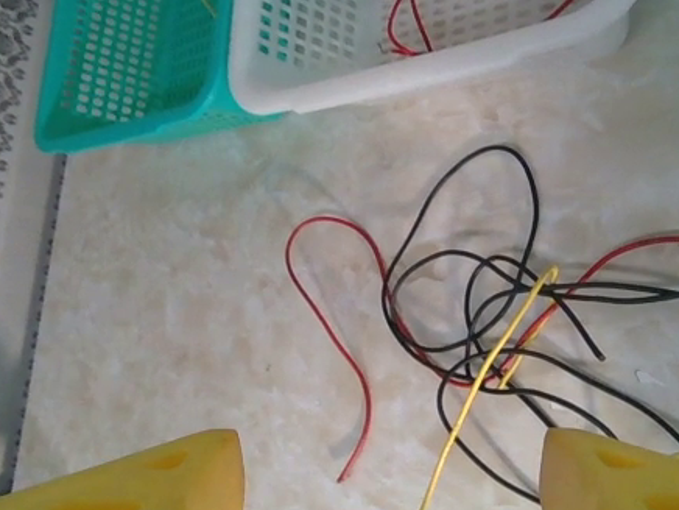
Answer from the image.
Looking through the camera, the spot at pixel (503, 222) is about 37.7 cm away.
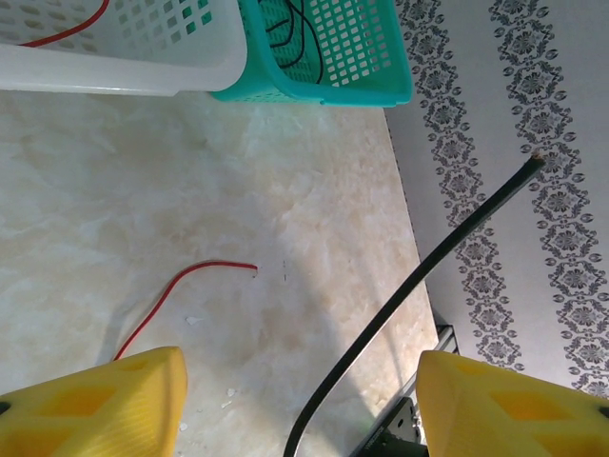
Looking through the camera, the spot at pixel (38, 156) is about 23.6 cm away.
